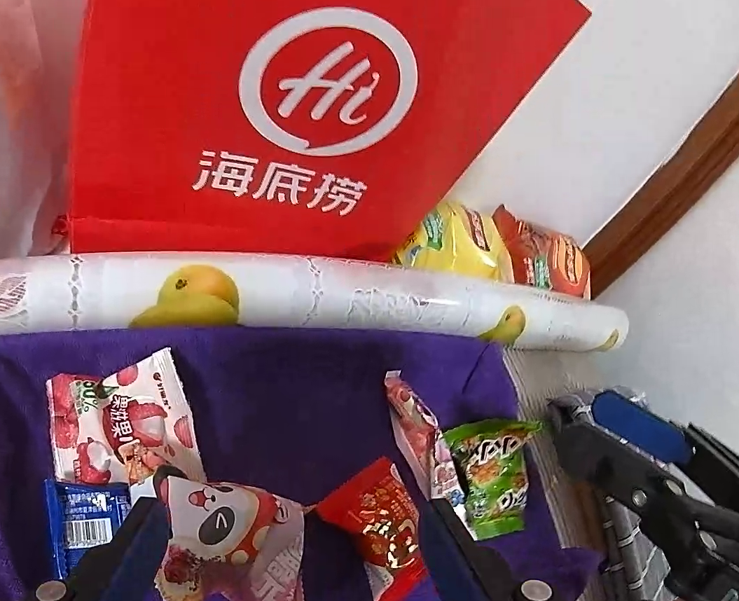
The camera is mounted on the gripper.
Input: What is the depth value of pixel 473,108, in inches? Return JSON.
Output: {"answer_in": 8.7}
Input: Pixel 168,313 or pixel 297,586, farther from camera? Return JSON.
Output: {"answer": "pixel 168,313"}
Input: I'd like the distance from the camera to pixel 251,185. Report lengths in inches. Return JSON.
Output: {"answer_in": 8.7}
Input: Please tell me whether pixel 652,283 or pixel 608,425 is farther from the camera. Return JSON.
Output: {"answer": "pixel 652,283"}
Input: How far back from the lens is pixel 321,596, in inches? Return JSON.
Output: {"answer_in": 7.0}
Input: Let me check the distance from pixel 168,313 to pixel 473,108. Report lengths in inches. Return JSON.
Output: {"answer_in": 7.7}
